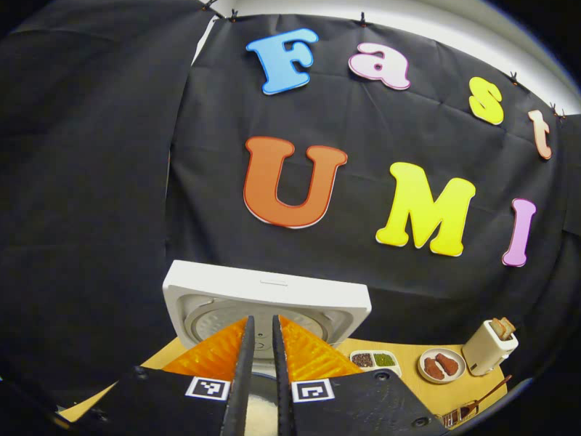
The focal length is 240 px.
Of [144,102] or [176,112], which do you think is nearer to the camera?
[144,102]

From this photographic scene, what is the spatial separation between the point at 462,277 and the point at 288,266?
0.630m

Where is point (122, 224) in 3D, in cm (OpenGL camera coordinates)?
(-48.9, -2.1, -54.8)

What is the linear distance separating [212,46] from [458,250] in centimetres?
121.0

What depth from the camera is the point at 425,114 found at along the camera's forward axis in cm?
58.8

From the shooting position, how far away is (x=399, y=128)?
0.615m

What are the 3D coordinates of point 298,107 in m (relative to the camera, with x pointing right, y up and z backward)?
(0.029, 0.389, -0.645)

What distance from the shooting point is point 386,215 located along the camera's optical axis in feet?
2.172

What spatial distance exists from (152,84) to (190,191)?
42.7 cm

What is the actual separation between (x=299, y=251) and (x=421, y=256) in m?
0.395

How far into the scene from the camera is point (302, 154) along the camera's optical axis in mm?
670

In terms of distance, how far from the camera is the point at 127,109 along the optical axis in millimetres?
461

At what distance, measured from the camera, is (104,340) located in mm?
480

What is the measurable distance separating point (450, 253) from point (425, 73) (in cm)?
70.6

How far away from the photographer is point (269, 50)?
60.5 centimetres

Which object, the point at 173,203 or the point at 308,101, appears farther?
the point at 173,203

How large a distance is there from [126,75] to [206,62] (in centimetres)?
33.1

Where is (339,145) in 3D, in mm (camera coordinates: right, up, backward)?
(149, 244, -652)

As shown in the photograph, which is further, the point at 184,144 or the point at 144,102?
the point at 184,144

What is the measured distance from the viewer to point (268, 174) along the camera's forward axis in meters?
0.690

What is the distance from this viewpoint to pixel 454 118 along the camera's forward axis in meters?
0.566
